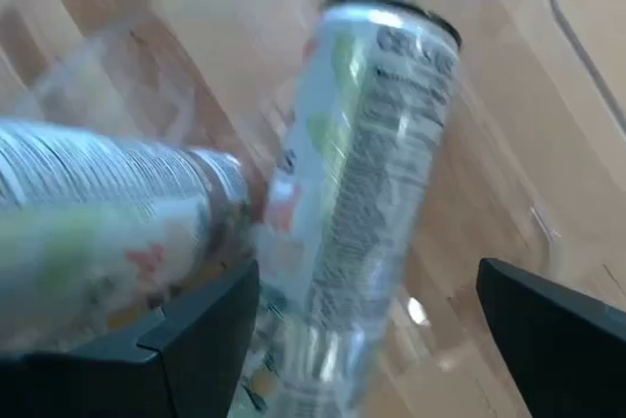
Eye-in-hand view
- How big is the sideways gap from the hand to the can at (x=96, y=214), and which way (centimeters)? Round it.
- Left 7 centimeters
